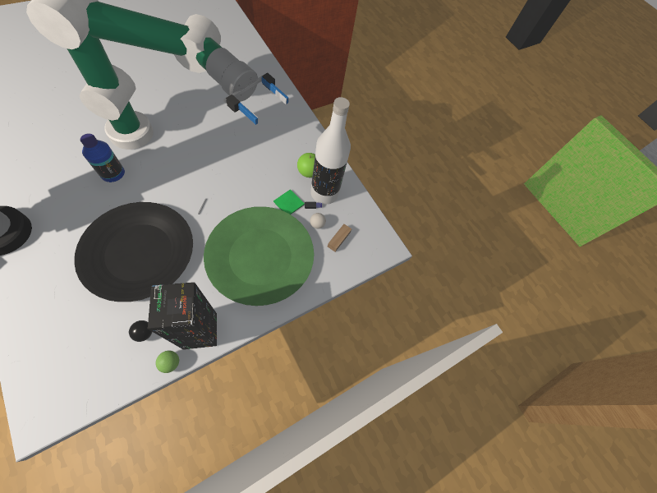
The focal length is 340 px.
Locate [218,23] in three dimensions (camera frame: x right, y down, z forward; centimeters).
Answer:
(-37.2, -75.7, 116.3)

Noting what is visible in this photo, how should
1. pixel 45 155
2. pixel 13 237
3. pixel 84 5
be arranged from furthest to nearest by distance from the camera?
pixel 45 155
pixel 13 237
pixel 84 5

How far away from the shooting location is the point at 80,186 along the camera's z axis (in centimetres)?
84.4

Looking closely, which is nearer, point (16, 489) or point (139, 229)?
point (139, 229)

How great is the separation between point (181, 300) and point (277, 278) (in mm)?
276

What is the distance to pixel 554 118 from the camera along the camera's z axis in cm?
238.5

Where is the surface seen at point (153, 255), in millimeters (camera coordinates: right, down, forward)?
(-404, 20, 788)

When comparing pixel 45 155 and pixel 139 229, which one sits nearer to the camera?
pixel 139 229

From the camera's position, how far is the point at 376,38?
2530 mm

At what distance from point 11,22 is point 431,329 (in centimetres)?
191.3

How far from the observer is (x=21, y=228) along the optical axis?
750 mm

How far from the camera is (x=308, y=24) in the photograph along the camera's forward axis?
1634 millimetres

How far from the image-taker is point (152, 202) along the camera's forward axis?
825 millimetres

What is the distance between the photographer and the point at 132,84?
0.820 metres

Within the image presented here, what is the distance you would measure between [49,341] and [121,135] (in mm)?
515

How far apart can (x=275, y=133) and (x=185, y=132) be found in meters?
0.248

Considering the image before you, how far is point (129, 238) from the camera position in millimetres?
798

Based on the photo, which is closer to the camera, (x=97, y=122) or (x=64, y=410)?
(x=64, y=410)

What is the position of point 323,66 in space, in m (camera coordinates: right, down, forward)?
(-0.030, -0.996, 1.900)

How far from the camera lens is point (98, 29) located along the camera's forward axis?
66.0cm

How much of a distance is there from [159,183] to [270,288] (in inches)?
15.92

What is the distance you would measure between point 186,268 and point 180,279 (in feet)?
0.096

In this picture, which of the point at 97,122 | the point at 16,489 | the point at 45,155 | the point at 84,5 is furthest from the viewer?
the point at 16,489
